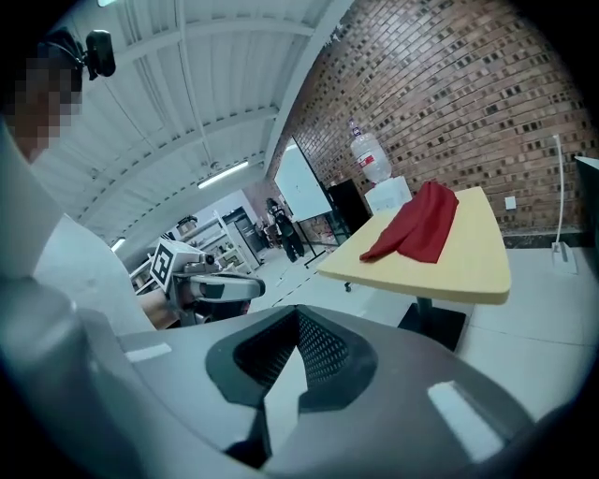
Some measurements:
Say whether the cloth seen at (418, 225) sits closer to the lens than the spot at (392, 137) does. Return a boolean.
True
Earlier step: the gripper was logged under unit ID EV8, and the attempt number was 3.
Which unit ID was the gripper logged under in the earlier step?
Unit ID EV8
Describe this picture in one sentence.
A wide-angle view past a gripper shows a room with a folded cloth on a small table, a brick wall, a whiteboard and people in the background.
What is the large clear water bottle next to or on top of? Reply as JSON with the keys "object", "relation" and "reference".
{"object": "water bottle", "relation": "on", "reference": "white dispenser"}
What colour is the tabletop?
The tabletop is pale yellow.
